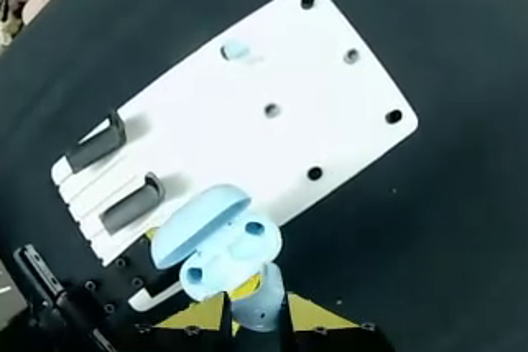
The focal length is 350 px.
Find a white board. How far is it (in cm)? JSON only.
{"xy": [300, 104], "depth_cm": 27.4}
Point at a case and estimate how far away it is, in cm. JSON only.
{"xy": [214, 239], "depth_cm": 14.4}
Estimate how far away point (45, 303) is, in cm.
15.0
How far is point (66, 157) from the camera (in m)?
0.262
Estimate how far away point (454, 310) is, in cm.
27.4
